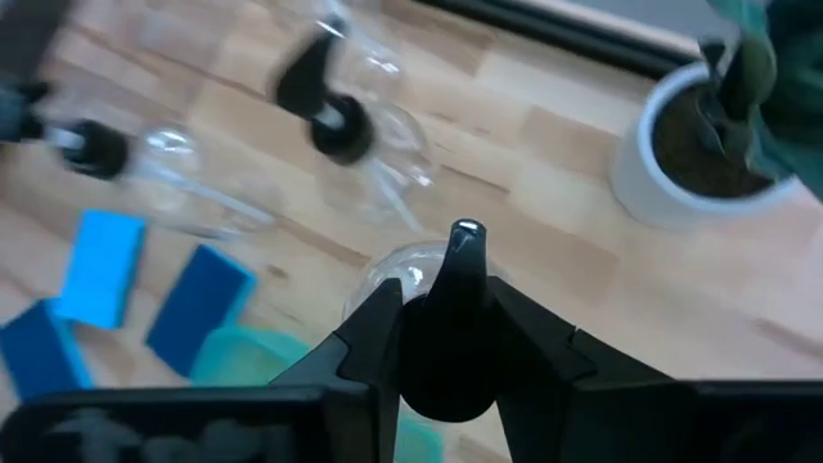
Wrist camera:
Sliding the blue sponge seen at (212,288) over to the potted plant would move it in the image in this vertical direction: up.
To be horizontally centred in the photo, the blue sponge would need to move right.
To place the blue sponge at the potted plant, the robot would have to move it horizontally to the right in the image.
